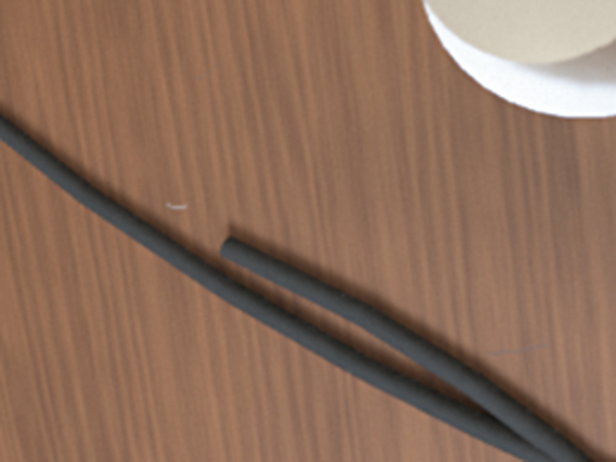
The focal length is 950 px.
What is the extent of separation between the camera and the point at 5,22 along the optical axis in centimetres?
29.0

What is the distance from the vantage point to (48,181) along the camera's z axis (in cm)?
29.8

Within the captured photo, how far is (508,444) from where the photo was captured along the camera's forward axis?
0.246 meters

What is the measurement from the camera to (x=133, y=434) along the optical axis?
1.008 ft

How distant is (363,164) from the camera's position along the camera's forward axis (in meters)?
0.251

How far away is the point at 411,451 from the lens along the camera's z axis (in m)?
0.266

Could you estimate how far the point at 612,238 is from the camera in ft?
0.753

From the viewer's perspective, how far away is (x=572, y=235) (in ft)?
0.765
